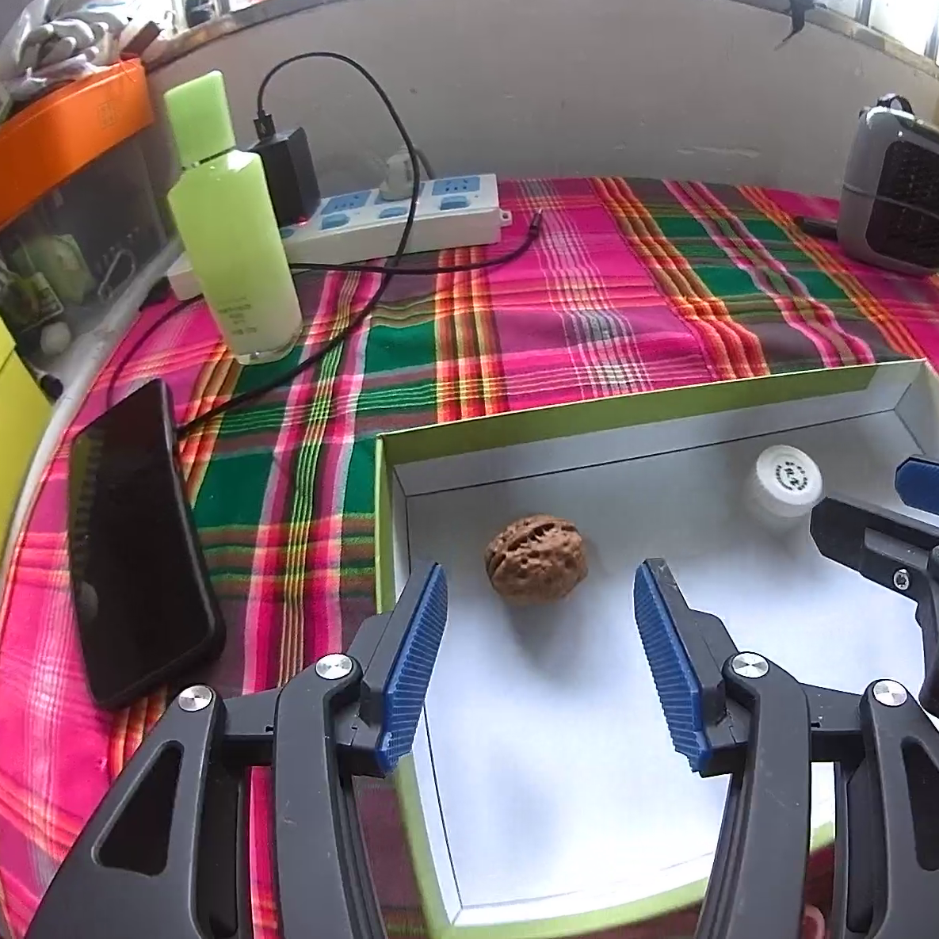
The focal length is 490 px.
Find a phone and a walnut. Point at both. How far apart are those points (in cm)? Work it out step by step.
Phone: pixel (145, 608), depth ≈ 13.2 cm
Walnut: pixel (537, 561), depth ≈ 13.4 cm
Difference across the image ≈ 15.1 cm
Depth difference = 13.4 - 13.2 = 0.2 cm
Straight-line distance = √(difference across the image² + depth difference²) = √(15.1² + 0.2²) = 15.1 cm
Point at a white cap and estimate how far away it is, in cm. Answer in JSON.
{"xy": [784, 486], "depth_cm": 15.4}
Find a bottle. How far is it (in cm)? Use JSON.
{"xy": [220, 204], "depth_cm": 16.4}
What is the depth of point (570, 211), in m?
0.336
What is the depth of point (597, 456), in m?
0.178
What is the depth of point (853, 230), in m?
0.292
